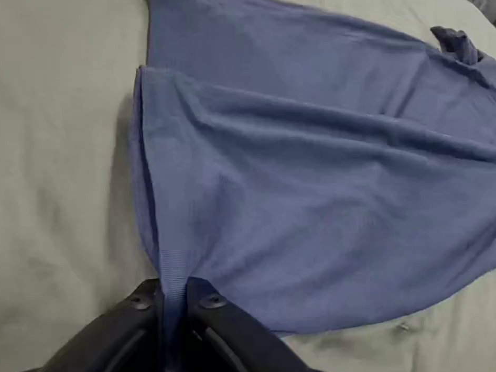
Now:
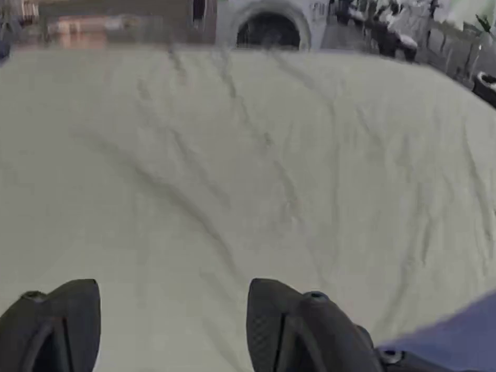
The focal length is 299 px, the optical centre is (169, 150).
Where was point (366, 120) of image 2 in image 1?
[416, 12]
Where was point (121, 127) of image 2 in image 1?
out of view
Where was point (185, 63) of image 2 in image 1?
out of view
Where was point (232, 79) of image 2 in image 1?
out of view
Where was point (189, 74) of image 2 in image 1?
out of view
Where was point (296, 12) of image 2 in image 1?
out of view
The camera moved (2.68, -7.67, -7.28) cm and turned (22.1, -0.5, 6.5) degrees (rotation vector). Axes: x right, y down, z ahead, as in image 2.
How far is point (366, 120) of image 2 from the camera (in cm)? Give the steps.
Match in image 1: (416, 12)
Lens distortion: too large to triangulate
Estimated depth ≈ 53.2 cm
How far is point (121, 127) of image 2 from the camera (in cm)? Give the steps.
Match in image 1: out of view, so can't triangulate
Estimated depth ≈ 49.7 cm
